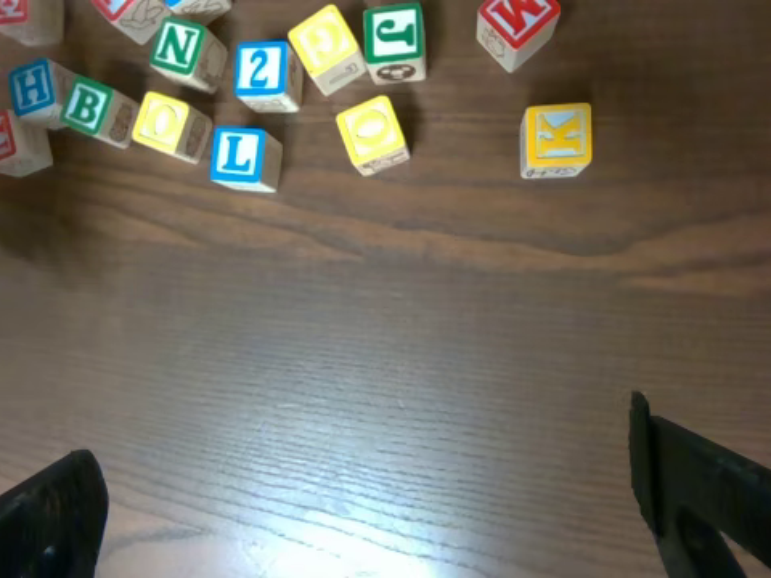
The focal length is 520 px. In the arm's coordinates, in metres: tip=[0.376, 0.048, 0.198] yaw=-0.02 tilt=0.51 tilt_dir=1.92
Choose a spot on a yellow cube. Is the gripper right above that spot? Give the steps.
Yellow cube: at (556, 138)
Where the gripper would land: (421, 365)
Error right in the image ≈ 0.067 m
Error up in the image ≈ 0.115 m
Image right, in the arm's axes = (cos(yaw), sin(yaw)) = (cos(-0.02), sin(-0.02)) = (1.000, -0.020)
Image up, in the arm's axes = (-sin(yaw), cos(yaw)) = (0.020, 1.000)
Move = error right × image right + error up × image up = 0.067 × (1.000, -0.020) + 0.115 × (0.020, 1.000) = (0.069, 0.114) m
Target = tip + move = (0.376, 0.048) + (0.069, 0.114) = (0.445, 0.162) m
Length of the move = √(0.069² + 0.114²) = 0.133 m
Lined up (within 0.02 m)? 0.133 ≥ 0.02, so no
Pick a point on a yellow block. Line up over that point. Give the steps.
Yellow block: at (164, 113)
Where the gripper would land: (421, 365)
Error right in the image ≈ -0.143 m
Error up in the image ≈ 0.142 m
Image right, in the arm's axes = (cos(yaw), sin(yaw)) = (cos(-0.02), sin(-0.02)) = (1.000, -0.020)
Image up, in the arm's axes = (-sin(yaw), cos(yaw)) = (0.020, 1.000)
Move = error right × image right + error up × image up = -0.143 × (1.000, -0.020) + 0.142 × (0.020, 1.000) = (-0.140, 0.145) m
Target = tip + move = (0.376, 0.048) + (-0.140, 0.145) = (0.236, 0.193) m
Length of the move = √((-0.140)² + 0.145²) = 0.202 m
Lined up before the move (within 0.02 m)? 0.202 ≥ 0.02, so no
